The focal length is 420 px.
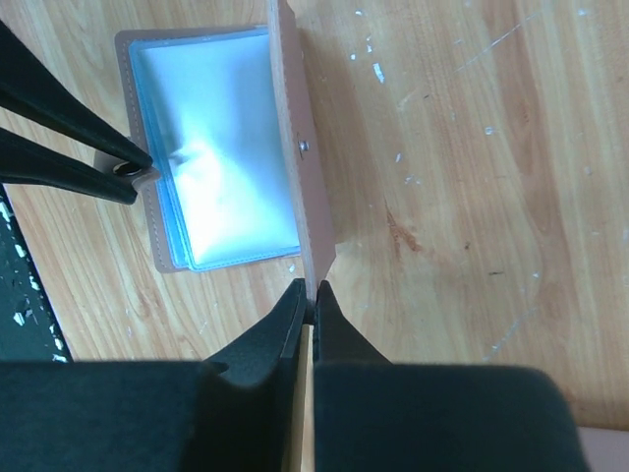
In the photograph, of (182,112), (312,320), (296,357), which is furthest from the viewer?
(182,112)

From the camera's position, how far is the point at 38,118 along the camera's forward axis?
12.7 cm

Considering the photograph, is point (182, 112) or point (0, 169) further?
point (182, 112)

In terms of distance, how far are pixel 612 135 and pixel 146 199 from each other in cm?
21.8

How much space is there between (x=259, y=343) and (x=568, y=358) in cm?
17.3

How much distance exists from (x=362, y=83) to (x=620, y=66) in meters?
0.105

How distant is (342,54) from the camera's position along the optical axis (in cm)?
18.7

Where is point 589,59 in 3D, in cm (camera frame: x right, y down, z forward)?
(11.3, -7.2, 16.8)

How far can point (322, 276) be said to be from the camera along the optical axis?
0.464ft

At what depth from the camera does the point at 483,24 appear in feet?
0.567

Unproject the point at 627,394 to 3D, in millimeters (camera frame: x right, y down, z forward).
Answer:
(147, 75, 192)

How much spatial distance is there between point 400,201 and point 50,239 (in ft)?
0.628

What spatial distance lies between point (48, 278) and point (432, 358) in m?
0.216

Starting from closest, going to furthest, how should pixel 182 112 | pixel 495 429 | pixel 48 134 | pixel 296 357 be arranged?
pixel 495 429 → pixel 296 357 → pixel 182 112 → pixel 48 134

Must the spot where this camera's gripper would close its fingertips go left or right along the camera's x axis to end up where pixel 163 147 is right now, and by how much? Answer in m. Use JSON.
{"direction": "left", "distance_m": 0.059}

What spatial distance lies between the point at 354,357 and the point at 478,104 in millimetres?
142

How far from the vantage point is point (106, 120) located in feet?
0.707

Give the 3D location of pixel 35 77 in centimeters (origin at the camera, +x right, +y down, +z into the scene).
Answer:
(-7.4, -4.2, 11.3)

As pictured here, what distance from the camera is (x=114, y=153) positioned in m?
0.144

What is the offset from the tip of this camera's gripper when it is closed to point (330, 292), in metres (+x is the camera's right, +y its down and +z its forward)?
(0.006, -0.002, -0.022)

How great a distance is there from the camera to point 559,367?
19.6cm

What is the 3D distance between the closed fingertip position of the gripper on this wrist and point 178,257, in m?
0.069

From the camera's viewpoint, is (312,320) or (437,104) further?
(437,104)

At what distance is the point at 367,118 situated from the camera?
0.624ft

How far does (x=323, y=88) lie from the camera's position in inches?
7.52

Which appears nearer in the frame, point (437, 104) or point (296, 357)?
point (296, 357)

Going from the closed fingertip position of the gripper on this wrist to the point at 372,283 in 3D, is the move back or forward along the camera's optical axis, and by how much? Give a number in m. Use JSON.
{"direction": "forward", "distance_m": 0.057}
